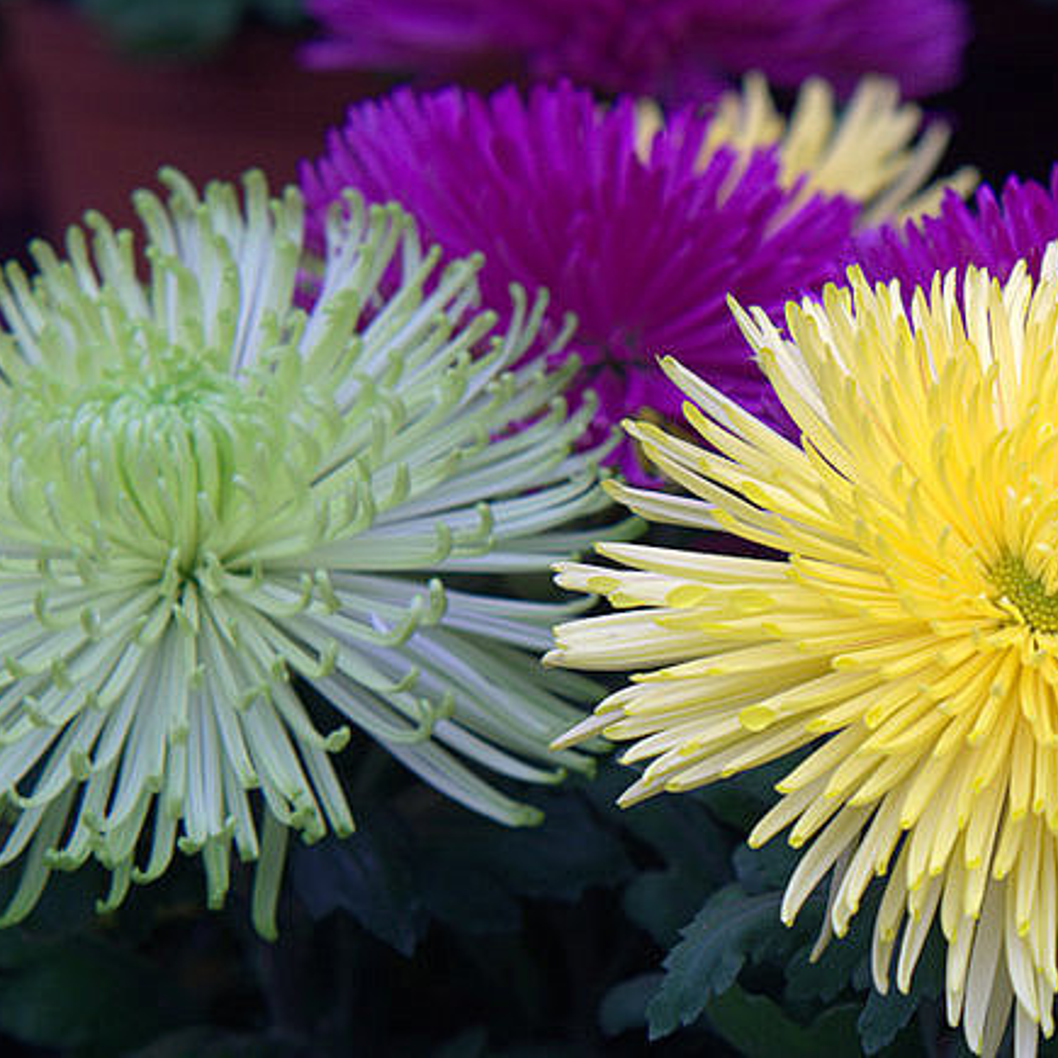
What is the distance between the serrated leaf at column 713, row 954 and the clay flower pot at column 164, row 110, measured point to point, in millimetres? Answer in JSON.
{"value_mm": 857}
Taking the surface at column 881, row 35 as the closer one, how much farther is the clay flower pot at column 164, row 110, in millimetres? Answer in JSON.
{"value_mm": 605}
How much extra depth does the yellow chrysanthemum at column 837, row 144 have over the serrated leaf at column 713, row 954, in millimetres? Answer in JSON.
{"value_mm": 142}
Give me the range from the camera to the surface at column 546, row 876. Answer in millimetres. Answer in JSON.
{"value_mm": 464}
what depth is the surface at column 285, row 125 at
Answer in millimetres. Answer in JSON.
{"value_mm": 1189}
